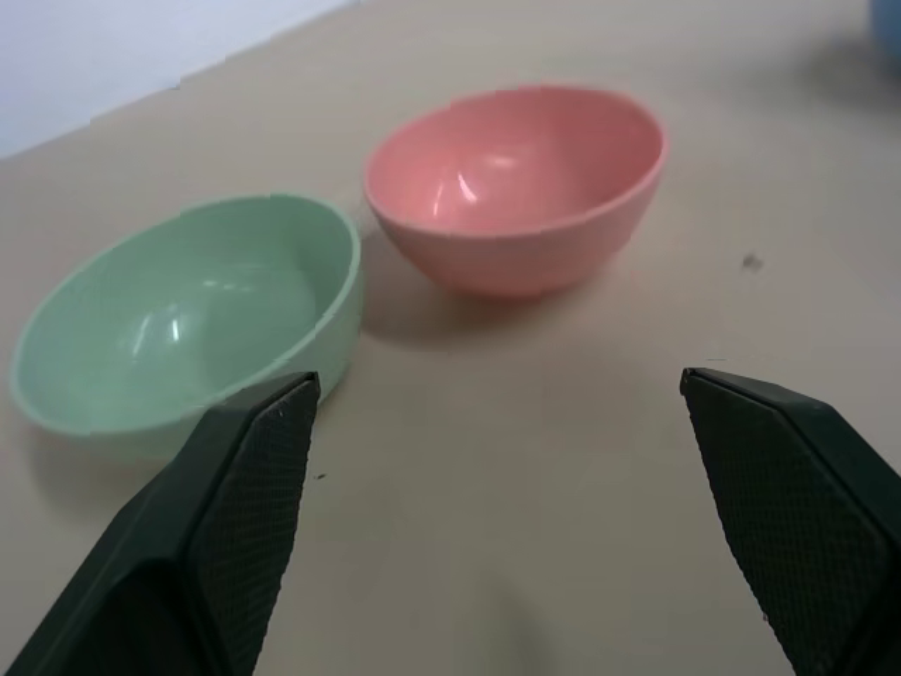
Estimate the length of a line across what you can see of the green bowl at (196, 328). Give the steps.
True span ≈ 12.4 cm
Edge pixels: (13, 397), (360, 267)
Span in the image = √((360 - 13)² + (397 - 267)²) = 371 px
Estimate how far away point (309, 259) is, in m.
0.248
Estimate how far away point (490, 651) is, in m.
0.144
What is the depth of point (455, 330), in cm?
24.1
